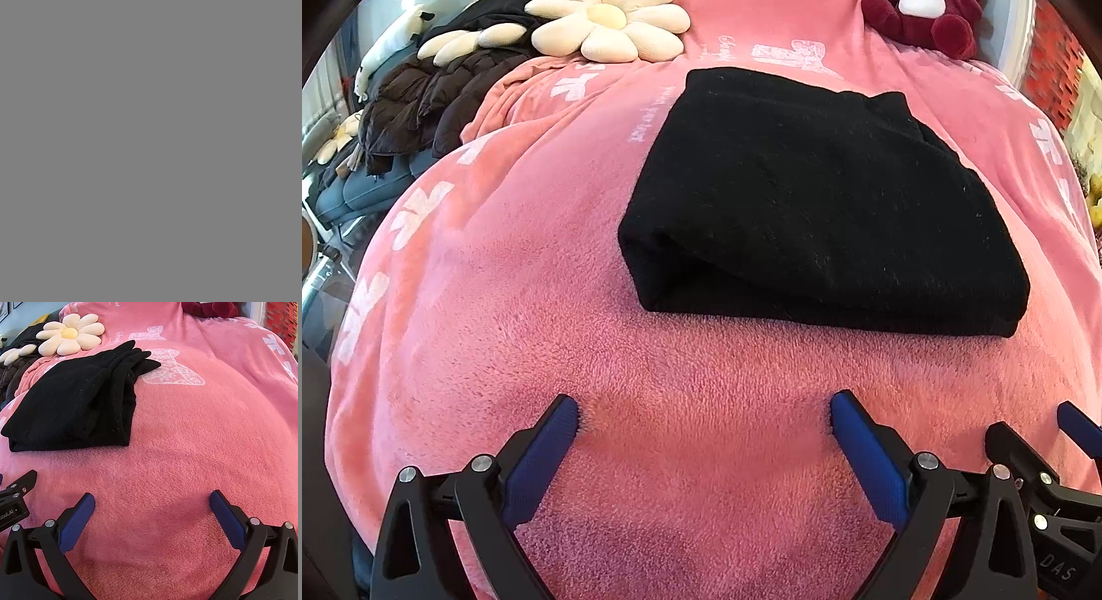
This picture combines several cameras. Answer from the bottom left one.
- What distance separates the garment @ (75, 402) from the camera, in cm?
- Approximately 12.0 centimeters.
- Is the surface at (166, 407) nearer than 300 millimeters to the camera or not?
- yes
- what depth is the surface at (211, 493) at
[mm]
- Somewhere near 105 millimeters.
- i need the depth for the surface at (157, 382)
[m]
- 0.200 meters, roughly.
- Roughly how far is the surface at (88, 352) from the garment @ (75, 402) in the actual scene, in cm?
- Around 62.7 centimeters, point to point.
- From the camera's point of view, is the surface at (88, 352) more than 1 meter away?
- no
